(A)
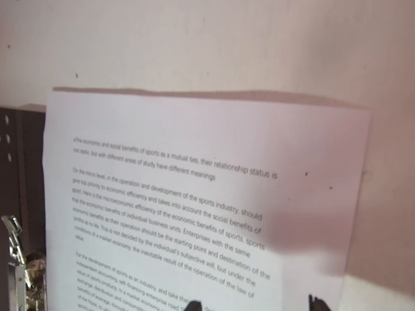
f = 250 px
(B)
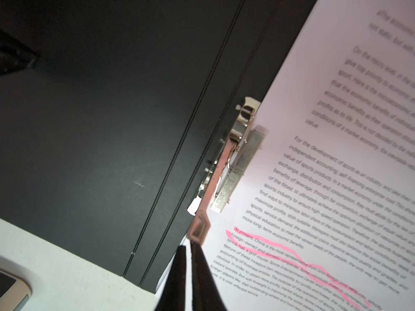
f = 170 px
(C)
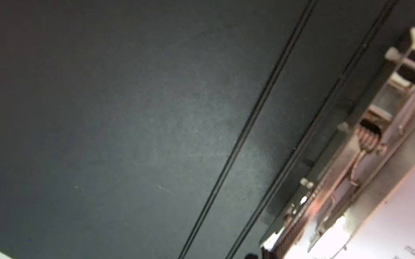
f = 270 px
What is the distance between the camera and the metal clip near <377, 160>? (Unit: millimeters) 82 mm.
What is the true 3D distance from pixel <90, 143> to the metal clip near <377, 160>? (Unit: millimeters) 117 mm.
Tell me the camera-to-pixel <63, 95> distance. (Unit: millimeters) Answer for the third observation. 122 mm.
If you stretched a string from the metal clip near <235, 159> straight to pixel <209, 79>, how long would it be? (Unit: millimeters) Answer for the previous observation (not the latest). 58 mm.
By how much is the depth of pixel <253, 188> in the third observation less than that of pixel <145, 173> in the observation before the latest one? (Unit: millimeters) 37 mm.
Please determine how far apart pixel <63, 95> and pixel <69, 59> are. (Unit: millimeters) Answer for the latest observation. 16 mm.
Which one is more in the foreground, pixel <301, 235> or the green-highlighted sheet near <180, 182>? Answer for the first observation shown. Pixel <301, 235>.
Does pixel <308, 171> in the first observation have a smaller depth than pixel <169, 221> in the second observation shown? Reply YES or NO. YES.
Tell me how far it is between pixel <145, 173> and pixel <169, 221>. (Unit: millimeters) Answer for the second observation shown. 48 mm.
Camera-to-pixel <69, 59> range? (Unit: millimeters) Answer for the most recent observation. 113 mm.
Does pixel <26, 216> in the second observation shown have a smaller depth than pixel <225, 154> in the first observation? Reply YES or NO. NO.
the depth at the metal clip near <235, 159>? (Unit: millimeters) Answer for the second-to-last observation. 139 mm.
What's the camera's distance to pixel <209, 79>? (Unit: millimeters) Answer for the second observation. 125 mm.
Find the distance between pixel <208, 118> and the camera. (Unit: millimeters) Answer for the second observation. 133 mm.
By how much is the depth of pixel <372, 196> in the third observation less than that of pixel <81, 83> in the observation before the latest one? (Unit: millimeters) 36 mm.
